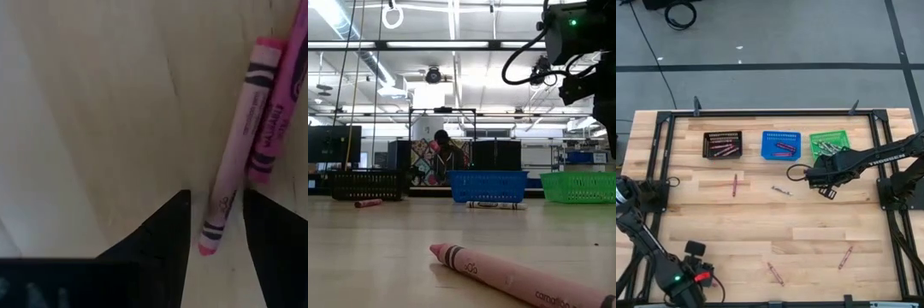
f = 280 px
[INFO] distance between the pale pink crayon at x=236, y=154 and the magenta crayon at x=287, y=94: 2.7 cm
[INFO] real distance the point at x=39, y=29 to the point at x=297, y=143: 10.0 cm
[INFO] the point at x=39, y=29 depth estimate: 10.2 cm
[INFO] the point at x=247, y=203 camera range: 9.7 cm
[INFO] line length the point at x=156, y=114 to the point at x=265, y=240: 5.7 cm
